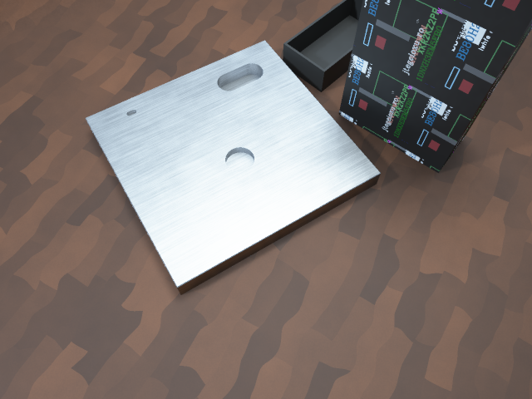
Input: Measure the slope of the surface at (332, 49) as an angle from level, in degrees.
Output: 0°
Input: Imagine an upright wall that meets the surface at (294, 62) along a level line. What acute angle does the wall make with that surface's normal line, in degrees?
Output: 90°
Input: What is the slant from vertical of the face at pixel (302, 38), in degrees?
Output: 1°
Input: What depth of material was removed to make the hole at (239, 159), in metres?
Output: 0.007 meters
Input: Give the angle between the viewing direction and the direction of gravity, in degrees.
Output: 29°
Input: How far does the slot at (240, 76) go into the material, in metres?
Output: 0.013 meters
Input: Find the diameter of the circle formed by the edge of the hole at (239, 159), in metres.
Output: 0.022 meters
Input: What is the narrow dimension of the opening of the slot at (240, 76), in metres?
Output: 0.019 meters
